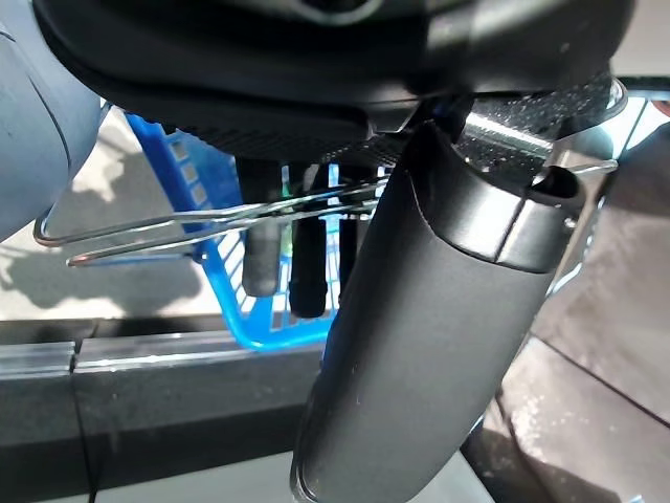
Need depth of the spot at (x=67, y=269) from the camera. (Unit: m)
Around 0.606 m
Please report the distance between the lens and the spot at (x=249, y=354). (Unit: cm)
Around 65.5 cm
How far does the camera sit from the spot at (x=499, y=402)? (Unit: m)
Around 0.969 m
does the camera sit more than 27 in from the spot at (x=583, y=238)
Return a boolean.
True
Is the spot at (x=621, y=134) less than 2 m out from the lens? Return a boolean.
True
